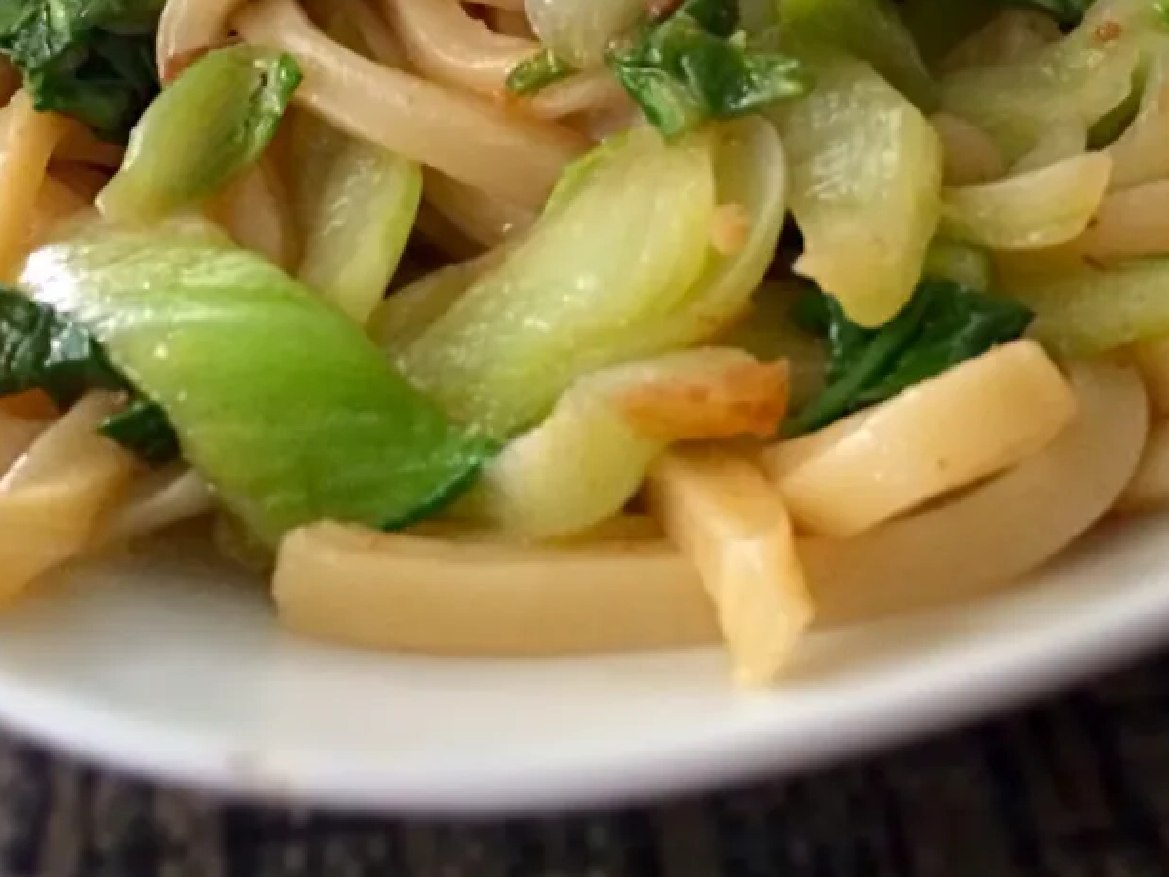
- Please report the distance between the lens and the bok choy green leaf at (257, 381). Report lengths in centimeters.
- The depth is 24.3 cm.
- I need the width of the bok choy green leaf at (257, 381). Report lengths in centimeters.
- 1.8 cm
